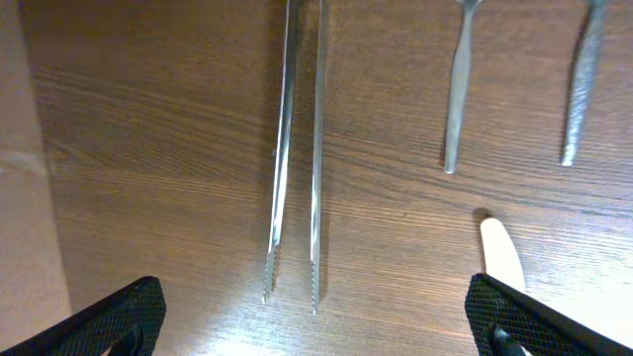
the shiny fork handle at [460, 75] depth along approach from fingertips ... 5.3 inches
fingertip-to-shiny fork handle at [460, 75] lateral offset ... right 3.5 inches
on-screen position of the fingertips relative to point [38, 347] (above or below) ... above
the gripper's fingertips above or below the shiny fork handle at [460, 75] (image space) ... below
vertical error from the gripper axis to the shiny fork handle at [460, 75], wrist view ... up 1.7 inches
